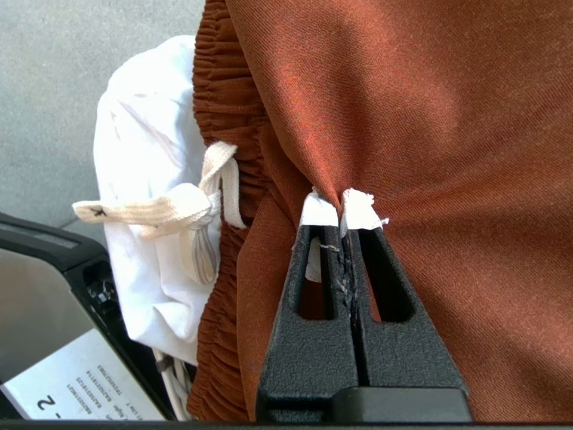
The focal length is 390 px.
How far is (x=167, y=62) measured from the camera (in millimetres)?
175

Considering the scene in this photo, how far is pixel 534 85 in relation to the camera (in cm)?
11.1

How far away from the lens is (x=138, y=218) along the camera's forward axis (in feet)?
0.542

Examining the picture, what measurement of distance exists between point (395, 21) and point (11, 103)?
56.8 cm

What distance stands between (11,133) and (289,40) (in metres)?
0.552

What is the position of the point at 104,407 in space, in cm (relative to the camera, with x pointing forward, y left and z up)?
(30.3, 13.8, -14.7)

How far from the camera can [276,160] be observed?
0.125 m

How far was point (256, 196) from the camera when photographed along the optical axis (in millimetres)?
142

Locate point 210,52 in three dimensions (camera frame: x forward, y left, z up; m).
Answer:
(0.138, 0.026, 0.057)

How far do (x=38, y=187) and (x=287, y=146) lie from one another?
53.2 centimetres

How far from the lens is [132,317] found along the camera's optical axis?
0.644 ft

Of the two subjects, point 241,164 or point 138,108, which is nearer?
point 241,164

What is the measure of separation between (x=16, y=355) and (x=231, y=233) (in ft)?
0.809

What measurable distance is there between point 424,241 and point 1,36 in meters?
0.612

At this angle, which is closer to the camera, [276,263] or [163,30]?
[276,263]

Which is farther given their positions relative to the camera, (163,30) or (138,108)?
(163,30)

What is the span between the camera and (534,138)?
112 mm

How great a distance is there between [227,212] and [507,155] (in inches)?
3.80

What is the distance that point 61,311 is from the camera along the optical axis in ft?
0.959

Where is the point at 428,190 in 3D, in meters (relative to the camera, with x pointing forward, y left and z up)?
(0.119, -0.044, 0.008)

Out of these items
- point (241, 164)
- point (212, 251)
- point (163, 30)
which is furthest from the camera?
point (163, 30)

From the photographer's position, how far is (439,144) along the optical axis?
11.6 cm

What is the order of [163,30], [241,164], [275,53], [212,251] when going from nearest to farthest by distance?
[275,53], [241,164], [212,251], [163,30]
